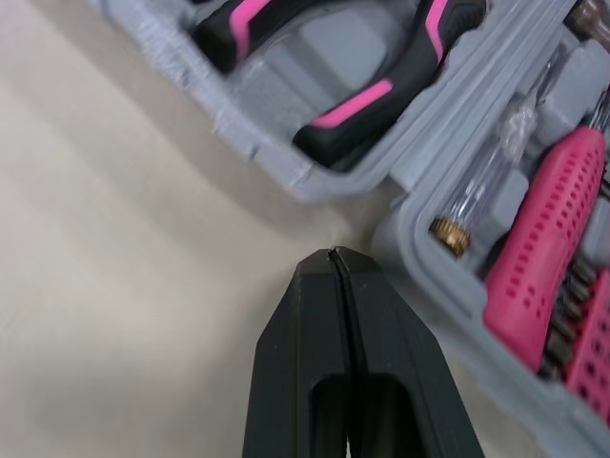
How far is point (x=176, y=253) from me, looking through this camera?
9.4 cm

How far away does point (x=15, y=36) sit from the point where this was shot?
9.6 cm

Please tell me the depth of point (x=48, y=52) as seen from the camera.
9.7 cm

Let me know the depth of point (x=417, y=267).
8.8 cm

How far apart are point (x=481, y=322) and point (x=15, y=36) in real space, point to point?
13.9 cm

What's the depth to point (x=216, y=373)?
9.1 cm

